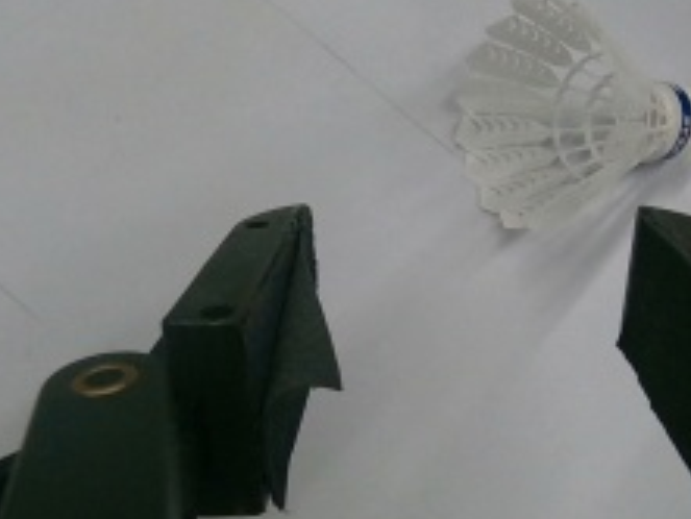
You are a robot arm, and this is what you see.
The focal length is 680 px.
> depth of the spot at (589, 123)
0.217 meters, roughly.
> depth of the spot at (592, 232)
0.210 meters, roughly.
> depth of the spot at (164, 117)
0.208 meters, roughly.
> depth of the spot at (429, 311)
0.191 meters, roughly.
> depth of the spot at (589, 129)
0.217 meters, roughly.
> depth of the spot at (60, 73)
0.210 meters, roughly.
